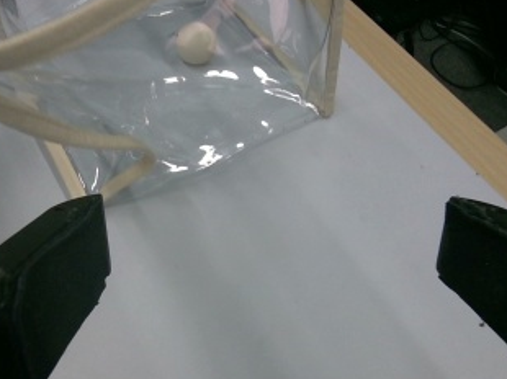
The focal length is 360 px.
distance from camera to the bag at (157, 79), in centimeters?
34.4
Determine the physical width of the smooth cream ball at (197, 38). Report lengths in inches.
1.6
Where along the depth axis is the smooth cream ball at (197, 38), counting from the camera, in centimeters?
37.1
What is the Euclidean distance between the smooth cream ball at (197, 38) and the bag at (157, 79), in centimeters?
6.7
